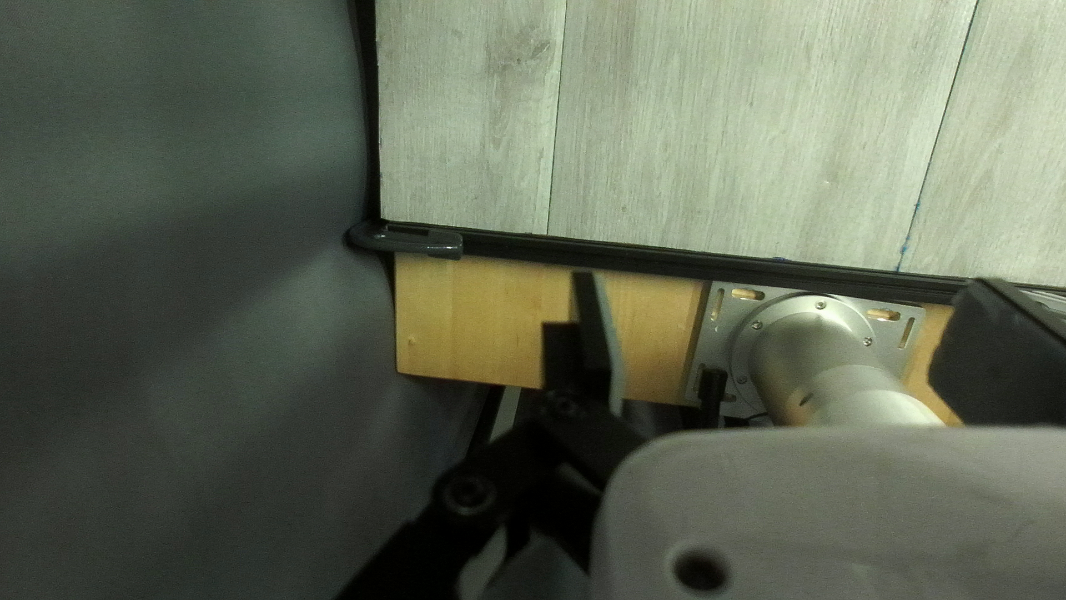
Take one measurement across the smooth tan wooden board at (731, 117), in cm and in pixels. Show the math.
Physical span: about 30.3 cm
Edge pixels: (559, 104), (935, 134)
Span in the image = sqrt((935 - 559)^2 + (134 - 104)^2) = 377 px
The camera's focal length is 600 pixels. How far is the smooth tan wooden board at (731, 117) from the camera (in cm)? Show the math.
Depth = focal length * physical span / span in the image = 600 * 30.3 / 377 = 48.2 cm
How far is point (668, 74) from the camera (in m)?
0.486
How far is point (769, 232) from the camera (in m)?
0.521
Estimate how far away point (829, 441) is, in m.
0.080
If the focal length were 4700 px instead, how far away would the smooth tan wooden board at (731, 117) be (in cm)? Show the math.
Depth = focal length * physical span / span in the image = 4700 * 30.3 / 377 = 377.7 cm
